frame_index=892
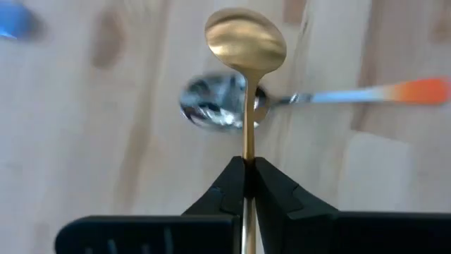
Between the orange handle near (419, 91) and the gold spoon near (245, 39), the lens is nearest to the gold spoon.
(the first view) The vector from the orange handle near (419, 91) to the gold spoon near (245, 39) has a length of 127 mm.
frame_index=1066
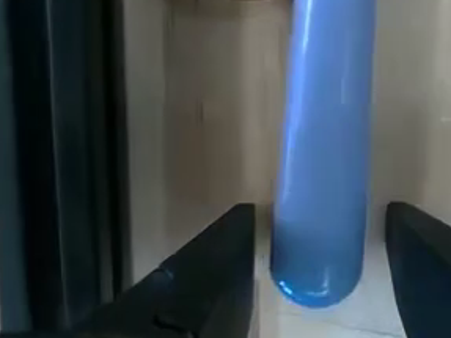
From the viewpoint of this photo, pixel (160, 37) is 96 mm away.
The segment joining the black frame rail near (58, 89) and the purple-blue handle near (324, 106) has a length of 48 mm.
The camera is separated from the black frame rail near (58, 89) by 95 mm.
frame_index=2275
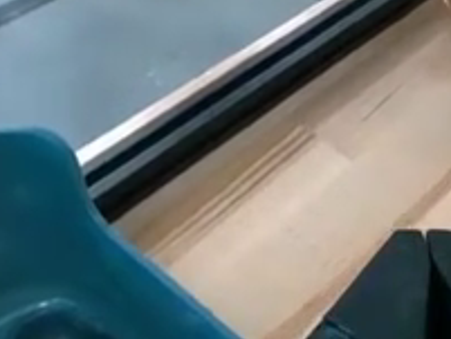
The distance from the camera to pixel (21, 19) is 1911 mm.
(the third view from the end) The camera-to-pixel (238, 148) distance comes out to 136 mm.
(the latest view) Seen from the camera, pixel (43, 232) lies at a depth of 279 mm.
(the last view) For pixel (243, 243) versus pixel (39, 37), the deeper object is pixel (39, 37).
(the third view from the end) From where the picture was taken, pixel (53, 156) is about 127 mm away.
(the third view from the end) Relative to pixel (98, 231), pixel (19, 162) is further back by 91 mm.
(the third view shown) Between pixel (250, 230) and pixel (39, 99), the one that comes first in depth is pixel (250, 230).
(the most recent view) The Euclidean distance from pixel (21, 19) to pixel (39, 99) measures 312 mm.
